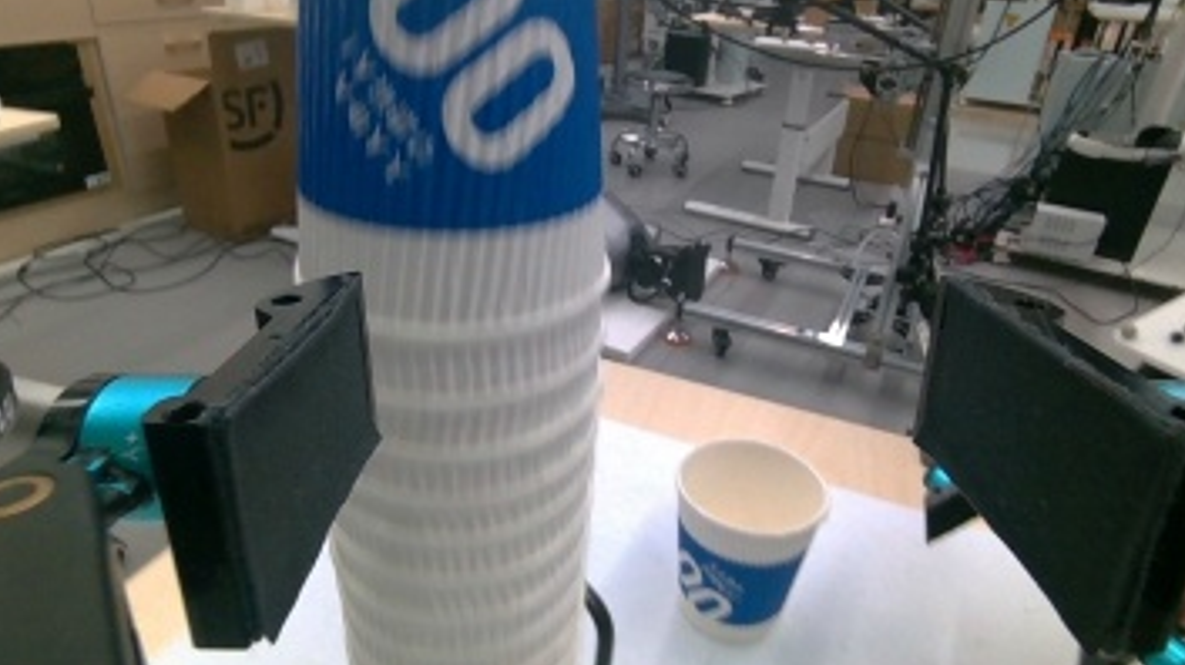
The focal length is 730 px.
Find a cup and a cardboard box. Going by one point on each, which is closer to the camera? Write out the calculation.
Cup: at (756, 498), depth: about 40.3 cm
Cardboard box: at (226, 105), depth: about 221.5 cm
Comparison: 40.3 < 221.5
Answer: cup
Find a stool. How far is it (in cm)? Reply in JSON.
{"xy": [636, 146], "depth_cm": 340.8}
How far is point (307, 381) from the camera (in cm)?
8.3
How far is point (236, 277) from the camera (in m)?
2.173
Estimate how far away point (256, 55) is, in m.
2.232
